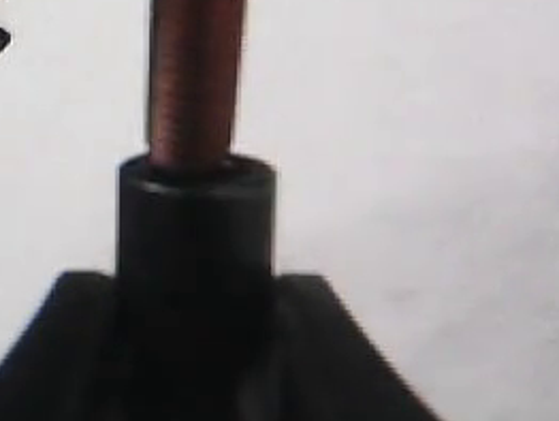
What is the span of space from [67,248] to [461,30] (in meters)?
0.220

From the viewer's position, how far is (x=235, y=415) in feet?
0.376

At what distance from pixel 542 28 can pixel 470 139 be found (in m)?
0.061

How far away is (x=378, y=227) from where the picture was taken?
44.2 centimetres

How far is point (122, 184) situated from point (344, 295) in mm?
327

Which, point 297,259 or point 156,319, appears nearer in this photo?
point 156,319

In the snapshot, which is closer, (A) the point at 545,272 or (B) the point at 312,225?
(A) the point at 545,272

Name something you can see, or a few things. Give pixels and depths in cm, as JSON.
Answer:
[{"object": "black sleeve", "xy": [193, 308], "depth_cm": 10.9}]

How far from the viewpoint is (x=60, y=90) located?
596mm

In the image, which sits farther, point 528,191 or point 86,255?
point 86,255

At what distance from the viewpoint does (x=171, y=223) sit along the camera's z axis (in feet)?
0.351

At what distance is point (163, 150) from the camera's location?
0.108 metres

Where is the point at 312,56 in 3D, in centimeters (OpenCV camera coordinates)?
(1.7, -7.6, 51.4)

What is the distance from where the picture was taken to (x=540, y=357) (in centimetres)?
38.3

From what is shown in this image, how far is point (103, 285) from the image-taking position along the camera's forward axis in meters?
0.112

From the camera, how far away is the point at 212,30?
0.101 meters

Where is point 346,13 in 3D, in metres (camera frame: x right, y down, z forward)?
(0.034, -0.098, 0.517)

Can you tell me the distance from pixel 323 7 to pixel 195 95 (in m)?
0.435
